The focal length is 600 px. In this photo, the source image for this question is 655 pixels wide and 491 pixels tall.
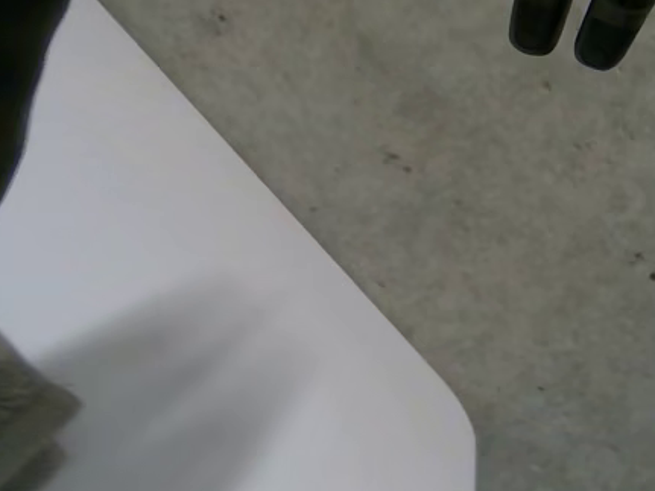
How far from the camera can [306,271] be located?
0.52 metres

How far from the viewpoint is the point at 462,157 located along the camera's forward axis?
20.71 inches

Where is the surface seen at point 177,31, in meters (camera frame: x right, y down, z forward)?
(-0.141, -0.202, 0.564)

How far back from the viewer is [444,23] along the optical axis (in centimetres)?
50.3

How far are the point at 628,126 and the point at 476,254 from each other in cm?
16.7

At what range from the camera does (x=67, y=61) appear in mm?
461

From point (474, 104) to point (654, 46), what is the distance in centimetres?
14.8

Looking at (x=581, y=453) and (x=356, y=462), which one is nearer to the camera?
(x=356, y=462)

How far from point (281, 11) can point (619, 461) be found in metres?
0.52

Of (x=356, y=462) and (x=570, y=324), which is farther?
(x=570, y=324)

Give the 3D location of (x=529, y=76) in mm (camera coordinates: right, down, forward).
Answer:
(171, -143, 496)

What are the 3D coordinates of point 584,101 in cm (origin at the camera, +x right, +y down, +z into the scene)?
(21.5, -12.1, 49.0)

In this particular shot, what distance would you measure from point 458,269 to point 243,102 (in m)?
0.25

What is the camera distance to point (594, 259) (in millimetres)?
519

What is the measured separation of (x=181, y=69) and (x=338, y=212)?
0.662 feet

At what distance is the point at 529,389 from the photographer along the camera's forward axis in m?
0.56

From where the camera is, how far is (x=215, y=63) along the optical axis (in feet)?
1.84

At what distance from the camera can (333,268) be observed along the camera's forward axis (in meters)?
0.56

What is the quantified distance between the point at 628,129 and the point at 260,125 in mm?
324

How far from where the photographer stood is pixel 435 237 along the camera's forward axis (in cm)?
55.0

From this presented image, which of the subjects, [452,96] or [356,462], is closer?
[356,462]
